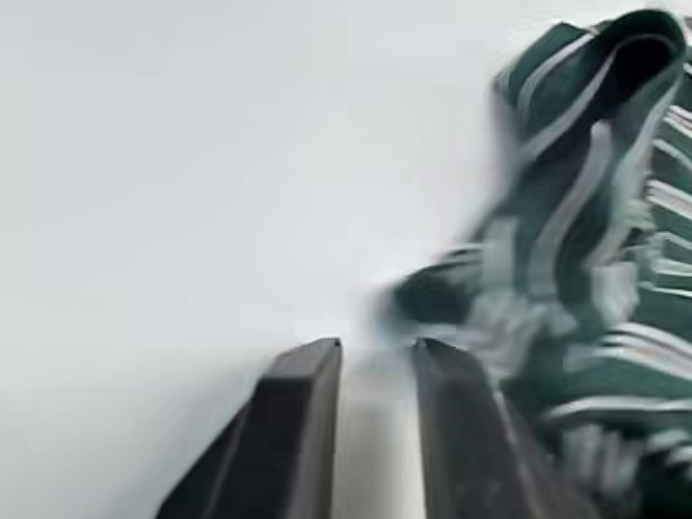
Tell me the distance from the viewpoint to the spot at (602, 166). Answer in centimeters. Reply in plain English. The estimated depth of the spot at (602, 166) from the camera is 13.8 centimeters.
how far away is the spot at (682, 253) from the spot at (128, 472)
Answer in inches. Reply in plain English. The segment joining the spot at (128, 472) and the spot at (682, 253) has a length of 6.6 inches.
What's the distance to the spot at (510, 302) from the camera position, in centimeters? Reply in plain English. In this image, the depth of the spot at (510, 302) is roughly 12.5 centimeters.
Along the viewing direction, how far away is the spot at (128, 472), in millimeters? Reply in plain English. From the viewpoint of this photo, the spot at (128, 472) is 88 millimeters away.
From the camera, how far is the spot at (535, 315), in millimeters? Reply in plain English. The range from the camera to the spot at (535, 315) is 124 millimeters.
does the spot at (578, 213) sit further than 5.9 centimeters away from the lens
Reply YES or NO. YES.
